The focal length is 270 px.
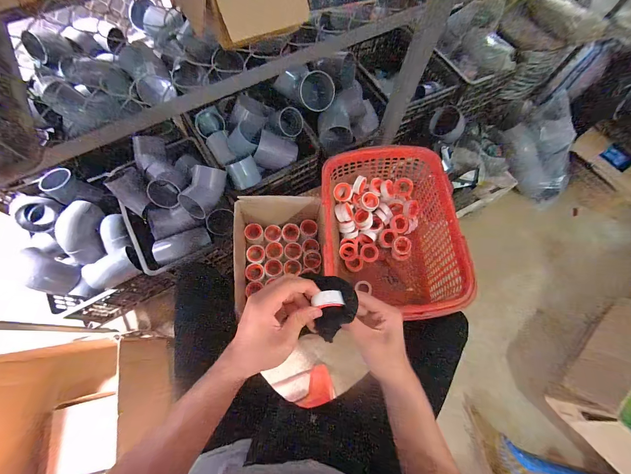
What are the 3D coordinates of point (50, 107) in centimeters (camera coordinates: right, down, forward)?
(-88.2, -42.9, 88.5)

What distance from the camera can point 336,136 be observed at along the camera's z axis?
989 millimetres

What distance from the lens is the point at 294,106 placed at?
938mm

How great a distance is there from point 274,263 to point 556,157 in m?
1.287

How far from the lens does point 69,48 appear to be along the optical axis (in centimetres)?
93.1

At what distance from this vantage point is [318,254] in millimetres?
811

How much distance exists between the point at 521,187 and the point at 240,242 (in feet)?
4.403

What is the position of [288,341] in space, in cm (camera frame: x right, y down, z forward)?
(-3.3, 13.1, 33.4)

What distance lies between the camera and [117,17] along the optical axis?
101.9cm

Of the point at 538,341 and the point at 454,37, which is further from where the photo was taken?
the point at 454,37

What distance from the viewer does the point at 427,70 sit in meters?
1.123

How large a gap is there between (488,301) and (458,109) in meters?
0.848

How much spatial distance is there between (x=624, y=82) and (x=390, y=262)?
137.8 centimetres

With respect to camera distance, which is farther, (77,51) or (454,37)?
(454,37)

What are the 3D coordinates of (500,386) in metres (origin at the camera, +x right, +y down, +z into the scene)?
(0.765, 0.619, 1.101)

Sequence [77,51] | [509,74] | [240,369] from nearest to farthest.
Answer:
[240,369] → [77,51] → [509,74]

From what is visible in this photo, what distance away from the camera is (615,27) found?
1.192 metres

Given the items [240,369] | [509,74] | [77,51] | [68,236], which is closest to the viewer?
[240,369]

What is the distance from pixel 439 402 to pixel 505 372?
754 millimetres

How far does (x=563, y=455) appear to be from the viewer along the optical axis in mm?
976

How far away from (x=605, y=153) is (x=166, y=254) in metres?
1.892

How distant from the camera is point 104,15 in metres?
1.043

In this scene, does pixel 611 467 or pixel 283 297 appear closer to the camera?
pixel 283 297
